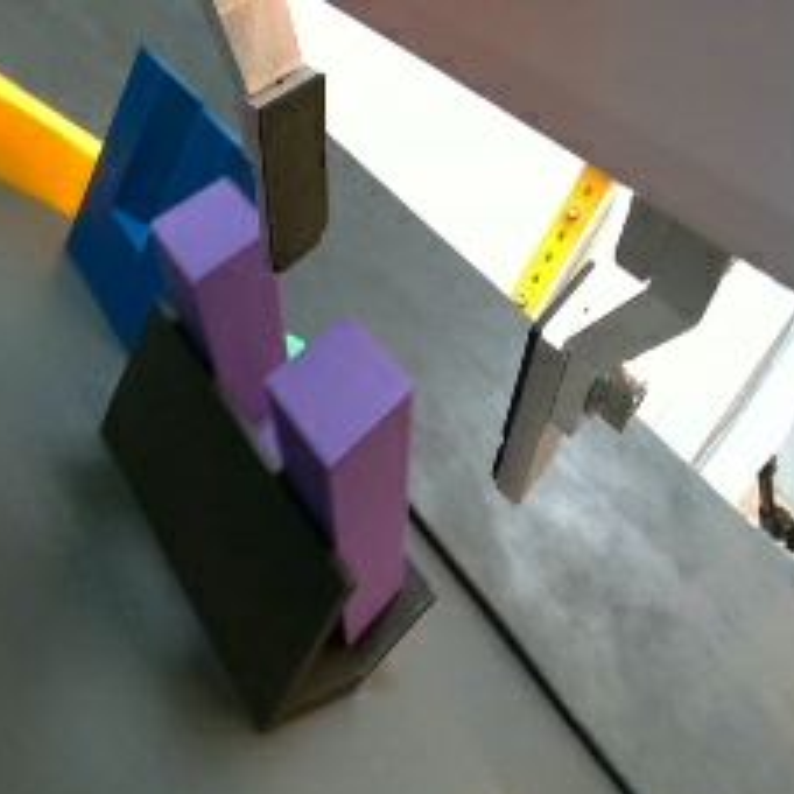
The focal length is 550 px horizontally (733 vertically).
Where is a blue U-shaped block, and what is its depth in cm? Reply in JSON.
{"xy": [162, 148], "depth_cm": 31.1}
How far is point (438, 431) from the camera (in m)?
0.44
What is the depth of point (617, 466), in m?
0.43
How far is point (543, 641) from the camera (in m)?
0.36
